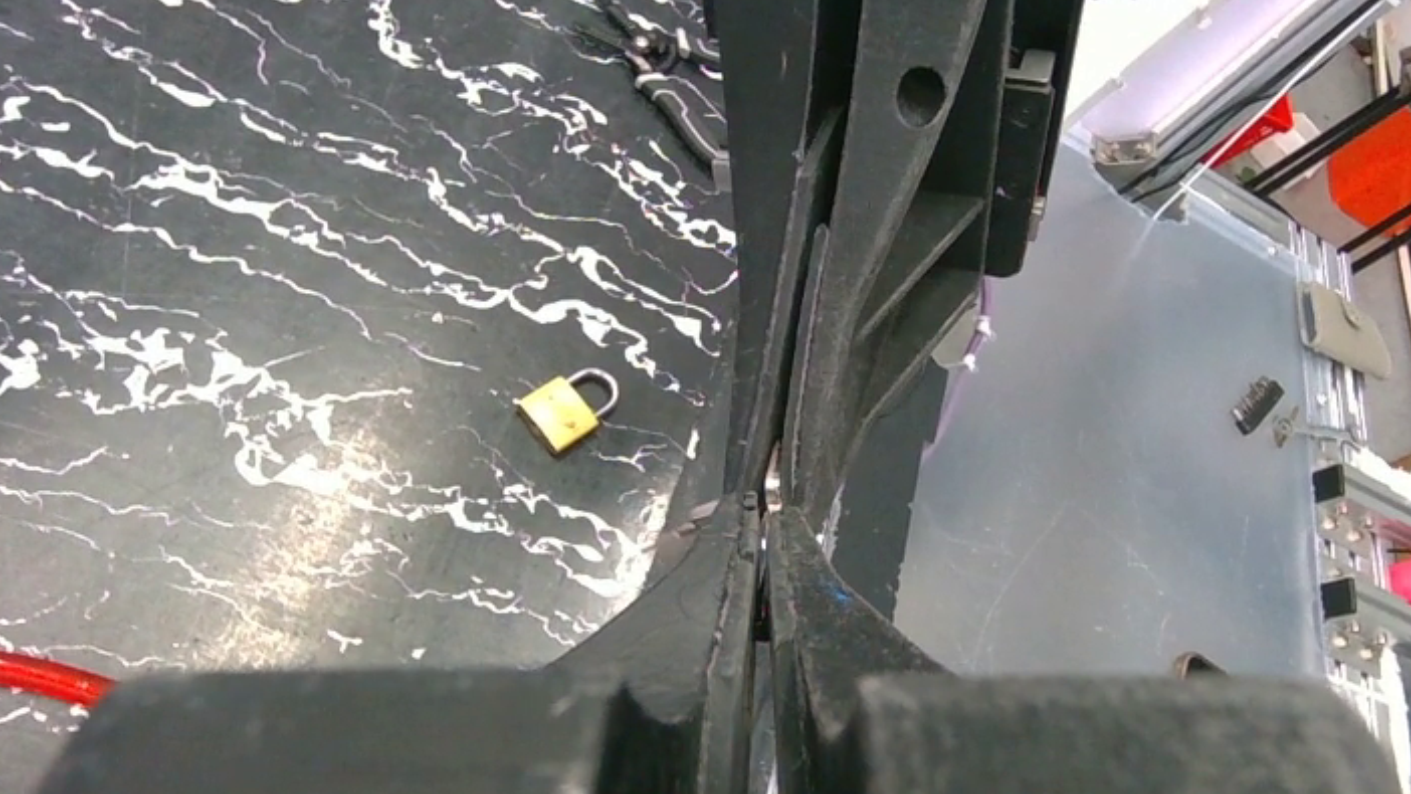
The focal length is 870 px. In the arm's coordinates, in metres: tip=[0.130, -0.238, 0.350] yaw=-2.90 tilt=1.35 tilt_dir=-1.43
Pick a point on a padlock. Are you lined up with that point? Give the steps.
Padlock: pixel (555, 411)
Spot straight below the gripper: (480, 721)
Gap right in the picture ≈ 0.016 m
Gap up in the picture ≈ 0.166 m
Picture right, in the arm's axes = (cos(yaw), sin(yaw)) = (cos(-2.90), sin(-2.90)) = (-0.971, -0.239)
Picture up, in the arm's axes = (-sin(yaw), cos(yaw)) = (0.239, -0.971)
Move = gap right × picture right + gap up × picture up = 0.016 × (-0.971, -0.239) + 0.166 × (0.239, -0.971) = (0.024, -0.165) m
Goal = tip + move = (0.130, -0.238) + (0.024, -0.165) = (0.154, -0.403) m
Distance to move = √(0.024² + (-0.165)²) = 0.167 m
Lined up (within 0.02 m)? 0.167 ≥ 0.02, so no
